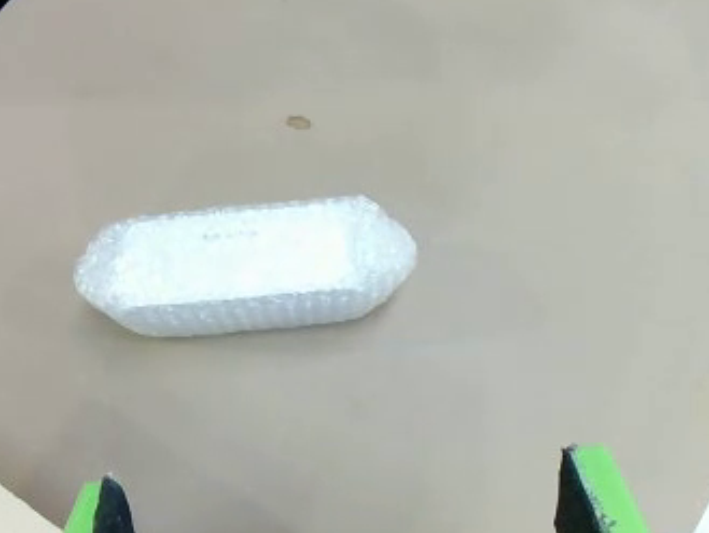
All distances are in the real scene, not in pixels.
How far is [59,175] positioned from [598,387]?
37.1 cm

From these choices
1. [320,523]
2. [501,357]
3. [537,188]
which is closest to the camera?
[320,523]

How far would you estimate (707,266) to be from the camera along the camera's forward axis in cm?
49.2

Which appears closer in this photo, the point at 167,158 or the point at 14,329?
the point at 14,329

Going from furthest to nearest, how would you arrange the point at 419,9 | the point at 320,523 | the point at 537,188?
the point at 419,9, the point at 537,188, the point at 320,523

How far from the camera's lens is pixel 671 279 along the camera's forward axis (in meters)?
0.488

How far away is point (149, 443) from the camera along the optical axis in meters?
0.442

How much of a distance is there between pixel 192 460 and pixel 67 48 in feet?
0.976

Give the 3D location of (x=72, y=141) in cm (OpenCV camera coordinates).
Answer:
(-18.7, -8.3, 49.1)

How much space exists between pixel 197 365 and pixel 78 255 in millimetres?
105

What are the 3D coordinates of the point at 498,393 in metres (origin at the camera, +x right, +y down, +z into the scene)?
(0.088, 0.077, 0.462)

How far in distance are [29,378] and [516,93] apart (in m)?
0.369

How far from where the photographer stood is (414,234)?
48.6cm

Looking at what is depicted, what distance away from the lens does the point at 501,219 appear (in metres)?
0.492

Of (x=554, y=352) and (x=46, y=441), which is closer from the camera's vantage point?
(x=46, y=441)

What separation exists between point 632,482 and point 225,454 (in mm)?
250

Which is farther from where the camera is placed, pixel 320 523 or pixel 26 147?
pixel 26 147

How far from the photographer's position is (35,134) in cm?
49.1

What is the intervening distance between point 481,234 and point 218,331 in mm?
175

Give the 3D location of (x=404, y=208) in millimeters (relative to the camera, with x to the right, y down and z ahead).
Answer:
(31, -37, 490)

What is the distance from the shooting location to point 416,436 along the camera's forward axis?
0.453m

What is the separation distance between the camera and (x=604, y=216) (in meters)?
0.497

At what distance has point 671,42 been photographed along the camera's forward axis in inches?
21.18
